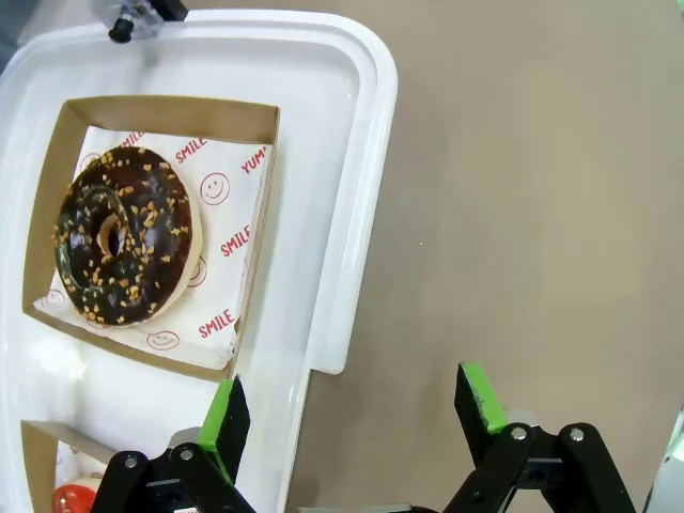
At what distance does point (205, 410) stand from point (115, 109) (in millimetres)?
177

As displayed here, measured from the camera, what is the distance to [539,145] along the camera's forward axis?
0.644 ft

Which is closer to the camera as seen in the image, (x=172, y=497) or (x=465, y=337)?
(x=172, y=497)

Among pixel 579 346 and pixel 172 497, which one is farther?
pixel 579 346

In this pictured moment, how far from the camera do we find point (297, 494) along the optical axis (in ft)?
0.639

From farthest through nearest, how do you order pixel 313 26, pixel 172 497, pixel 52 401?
pixel 52 401 > pixel 313 26 > pixel 172 497

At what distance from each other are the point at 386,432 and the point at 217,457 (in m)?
0.119

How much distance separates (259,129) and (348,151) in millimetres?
50

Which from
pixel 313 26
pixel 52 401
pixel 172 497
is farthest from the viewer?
pixel 52 401

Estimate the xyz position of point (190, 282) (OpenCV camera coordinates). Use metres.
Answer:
(-0.080, 0.011, 0.196)

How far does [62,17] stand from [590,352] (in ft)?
1.519

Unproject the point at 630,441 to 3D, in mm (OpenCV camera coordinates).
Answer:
(193, 120, 187)

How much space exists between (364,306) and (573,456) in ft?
0.428

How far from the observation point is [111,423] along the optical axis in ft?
0.642

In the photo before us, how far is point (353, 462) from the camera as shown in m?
0.194

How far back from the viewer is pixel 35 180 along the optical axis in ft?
0.680

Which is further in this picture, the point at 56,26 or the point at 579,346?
the point at 56,26

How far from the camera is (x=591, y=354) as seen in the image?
0.625 ft

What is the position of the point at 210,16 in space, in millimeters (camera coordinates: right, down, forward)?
(-74, -139, 179)

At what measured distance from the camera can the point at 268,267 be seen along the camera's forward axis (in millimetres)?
195

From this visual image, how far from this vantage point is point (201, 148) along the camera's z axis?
0.652 ft

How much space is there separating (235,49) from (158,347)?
16.7 centimetres

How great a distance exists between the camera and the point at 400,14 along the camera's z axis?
203 mm
